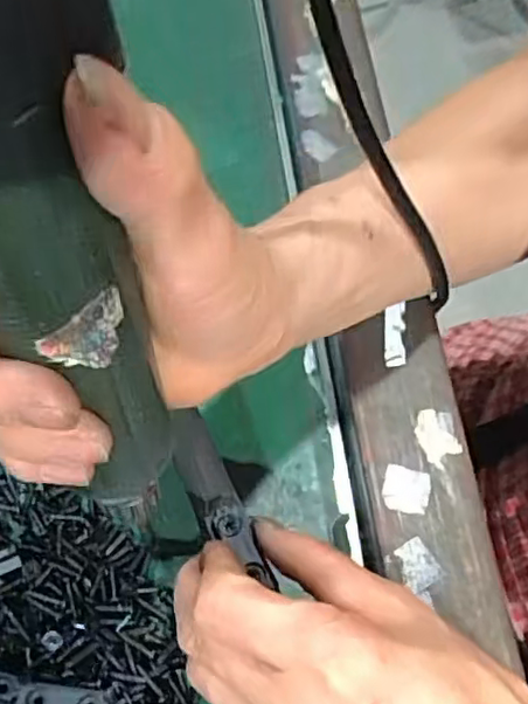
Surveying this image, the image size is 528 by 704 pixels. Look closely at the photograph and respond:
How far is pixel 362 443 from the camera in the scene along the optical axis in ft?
1.02

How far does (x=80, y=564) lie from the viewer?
0.27 m

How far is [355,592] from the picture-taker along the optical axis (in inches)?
8.82

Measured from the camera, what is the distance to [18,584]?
263mm

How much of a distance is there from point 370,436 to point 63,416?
0.580 feet

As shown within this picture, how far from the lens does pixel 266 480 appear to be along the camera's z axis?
0.996ft

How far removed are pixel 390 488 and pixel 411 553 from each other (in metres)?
0.03

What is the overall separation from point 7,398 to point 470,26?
1913 mm

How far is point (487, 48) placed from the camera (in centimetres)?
190.2

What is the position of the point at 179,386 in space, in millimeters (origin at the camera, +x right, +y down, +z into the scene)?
(-27, 12, 222)

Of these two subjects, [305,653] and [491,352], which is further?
[491,352]

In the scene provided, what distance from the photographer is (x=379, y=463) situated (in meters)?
0.30

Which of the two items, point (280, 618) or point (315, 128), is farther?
point (315, 128)

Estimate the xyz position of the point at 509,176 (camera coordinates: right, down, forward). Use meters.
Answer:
(0.093, -0.062, 0.312)

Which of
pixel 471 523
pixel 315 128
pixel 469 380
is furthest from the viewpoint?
pixel 469 380

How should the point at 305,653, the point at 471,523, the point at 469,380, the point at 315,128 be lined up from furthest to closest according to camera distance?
the point at 469,380
the point at 315,128
the point at 471,523
the point at 305,653

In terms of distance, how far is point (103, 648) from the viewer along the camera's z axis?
9.85 inches

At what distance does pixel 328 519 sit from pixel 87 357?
0.540 ft

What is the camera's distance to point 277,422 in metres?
0.32

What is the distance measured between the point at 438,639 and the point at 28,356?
0.15 m

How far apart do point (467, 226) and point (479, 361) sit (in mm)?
233

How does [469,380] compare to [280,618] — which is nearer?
[280,618]

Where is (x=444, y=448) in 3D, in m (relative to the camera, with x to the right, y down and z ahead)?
(0.076, 0.044, 0.310)
